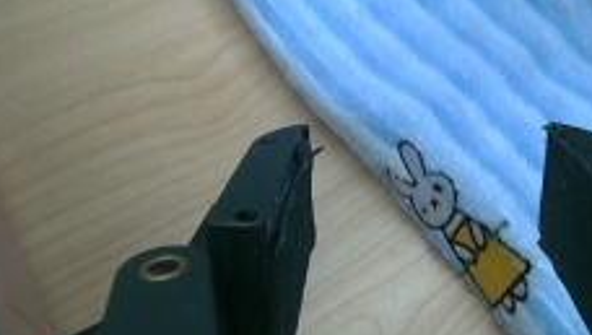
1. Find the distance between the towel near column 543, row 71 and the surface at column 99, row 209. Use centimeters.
16.8 centimeters
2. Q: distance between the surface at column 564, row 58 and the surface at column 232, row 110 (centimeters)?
13.1 centimeters
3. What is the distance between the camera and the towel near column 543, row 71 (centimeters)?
20.4 centimeters
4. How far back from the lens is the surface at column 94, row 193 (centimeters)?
20.4 centimeters
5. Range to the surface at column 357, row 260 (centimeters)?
18.4 centimeters
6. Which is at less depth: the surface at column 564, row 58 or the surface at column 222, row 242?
The surface at column 222, row 242
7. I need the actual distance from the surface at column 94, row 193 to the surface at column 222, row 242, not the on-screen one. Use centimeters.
14.2 centimeters
